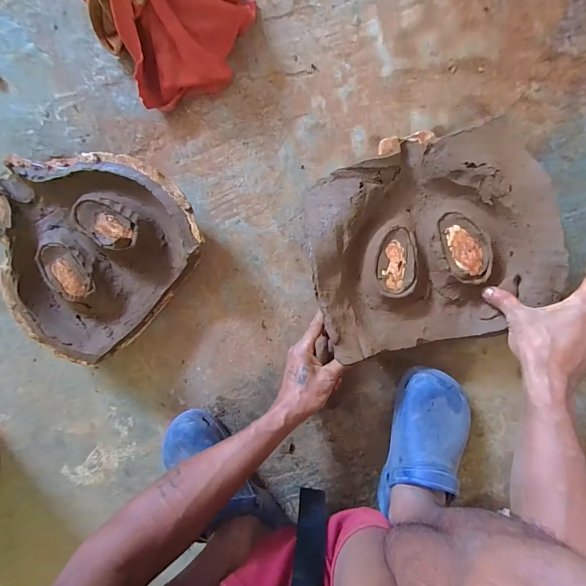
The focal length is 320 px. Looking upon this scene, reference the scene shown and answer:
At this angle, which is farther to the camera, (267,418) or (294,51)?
(294,51)

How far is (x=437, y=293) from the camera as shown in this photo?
17.40 inches

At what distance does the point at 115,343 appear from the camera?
45.4cm

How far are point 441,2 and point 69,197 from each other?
55.8 cm

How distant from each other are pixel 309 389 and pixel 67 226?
1.304 ft

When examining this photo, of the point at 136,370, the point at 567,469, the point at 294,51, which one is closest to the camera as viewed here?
the point at 567,469

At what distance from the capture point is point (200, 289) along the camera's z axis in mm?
496

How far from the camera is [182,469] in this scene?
373 millimetres

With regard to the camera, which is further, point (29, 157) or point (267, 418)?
point (29, 157)

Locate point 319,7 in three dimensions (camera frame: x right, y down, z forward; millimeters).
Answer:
(36, -379, 434)

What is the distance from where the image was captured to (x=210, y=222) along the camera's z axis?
18.86 inches

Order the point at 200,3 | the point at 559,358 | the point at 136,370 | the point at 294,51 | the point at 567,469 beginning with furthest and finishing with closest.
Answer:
the point at 136,370 > the point at 294,51 > the point at 200,3 > the point at 559,358 > the point at 567,469

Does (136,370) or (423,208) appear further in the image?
(136,370)

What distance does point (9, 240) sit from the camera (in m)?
0.439

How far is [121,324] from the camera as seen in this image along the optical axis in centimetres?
46.3

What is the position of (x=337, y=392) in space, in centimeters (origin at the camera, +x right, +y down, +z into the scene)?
(7.2, 16.0, 51.3)

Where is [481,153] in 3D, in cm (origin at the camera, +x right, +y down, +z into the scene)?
(23.2, -17.1, 39.5)

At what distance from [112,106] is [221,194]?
0.618 ft

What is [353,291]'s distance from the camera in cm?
43.9

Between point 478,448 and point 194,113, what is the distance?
26.36 inches

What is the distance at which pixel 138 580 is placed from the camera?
309 millimetres

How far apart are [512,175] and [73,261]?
0.572m

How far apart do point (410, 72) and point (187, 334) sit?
1.623 ft
